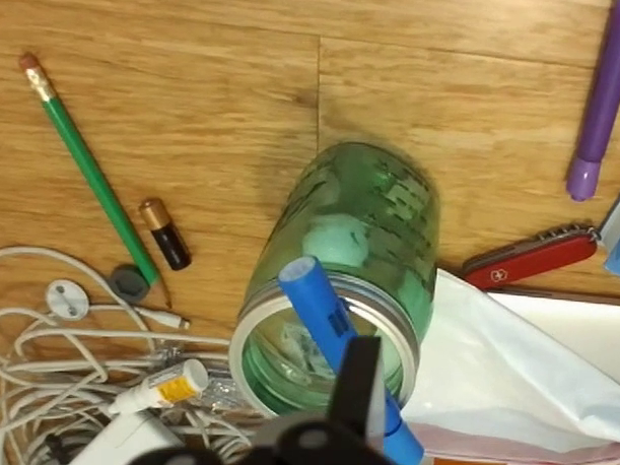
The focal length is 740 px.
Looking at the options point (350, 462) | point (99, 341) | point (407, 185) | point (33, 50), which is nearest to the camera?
point (350, 462)

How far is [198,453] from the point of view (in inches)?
4.49

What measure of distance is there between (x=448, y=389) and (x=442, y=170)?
0.518 feet

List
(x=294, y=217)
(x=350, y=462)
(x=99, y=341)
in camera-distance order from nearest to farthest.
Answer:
(x=350, y=462), (x=294, y=217), (x=99, y=341)

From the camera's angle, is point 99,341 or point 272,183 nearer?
point 272,183

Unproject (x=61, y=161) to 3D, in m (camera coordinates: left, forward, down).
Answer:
(0.154, 0.511, -0.043)

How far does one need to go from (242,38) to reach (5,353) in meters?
0.315

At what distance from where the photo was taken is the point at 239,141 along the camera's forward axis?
1.572ft

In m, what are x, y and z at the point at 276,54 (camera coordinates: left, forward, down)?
(0.018, 0.447, -0.102)

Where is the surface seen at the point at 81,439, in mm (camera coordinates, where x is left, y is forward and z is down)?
(175, 612, 162)

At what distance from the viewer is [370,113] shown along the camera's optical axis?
45.3 cm

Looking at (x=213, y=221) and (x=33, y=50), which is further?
(x=213, y=221)

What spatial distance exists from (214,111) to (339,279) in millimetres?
186

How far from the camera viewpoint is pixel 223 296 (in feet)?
1.772

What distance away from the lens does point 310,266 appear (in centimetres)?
30.1

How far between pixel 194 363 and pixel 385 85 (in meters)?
0.243

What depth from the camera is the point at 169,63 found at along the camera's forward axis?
0.463 m

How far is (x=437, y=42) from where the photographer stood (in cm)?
42.5

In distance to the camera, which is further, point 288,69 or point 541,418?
point 541,418

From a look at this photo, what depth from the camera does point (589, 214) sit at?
0.456 meters

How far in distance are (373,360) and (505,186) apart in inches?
13.38

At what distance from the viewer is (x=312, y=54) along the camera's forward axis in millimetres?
443

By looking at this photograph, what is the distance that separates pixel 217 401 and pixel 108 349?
88mm
